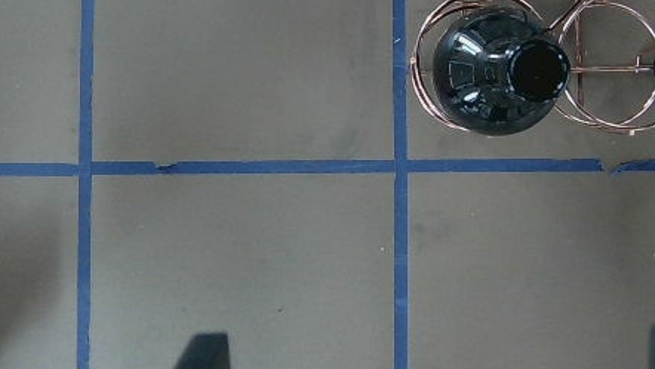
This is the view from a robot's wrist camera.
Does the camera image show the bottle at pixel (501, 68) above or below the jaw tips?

The bottle at pixel (501, 68) appears above the jaw tips in the camera image.

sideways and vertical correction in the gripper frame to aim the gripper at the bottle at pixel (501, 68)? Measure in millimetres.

The gripper should go 36 mm to the right and 56 mm up.

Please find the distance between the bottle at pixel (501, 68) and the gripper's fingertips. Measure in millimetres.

It's 146 mm.

